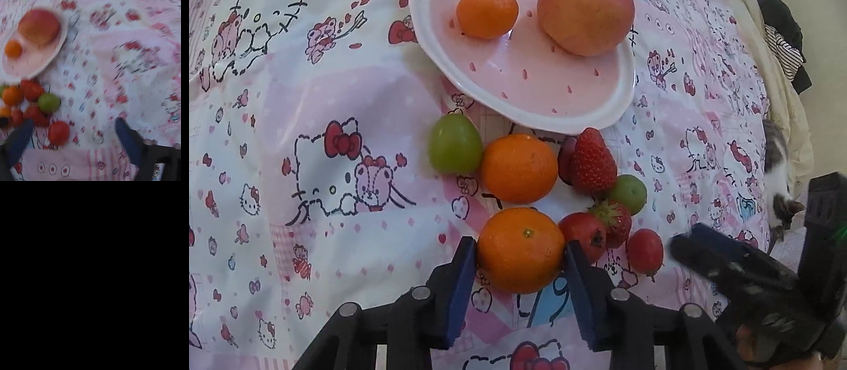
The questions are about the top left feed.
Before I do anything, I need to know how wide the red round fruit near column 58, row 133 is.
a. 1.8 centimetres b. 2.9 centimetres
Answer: b
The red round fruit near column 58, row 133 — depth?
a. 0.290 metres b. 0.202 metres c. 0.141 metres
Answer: c
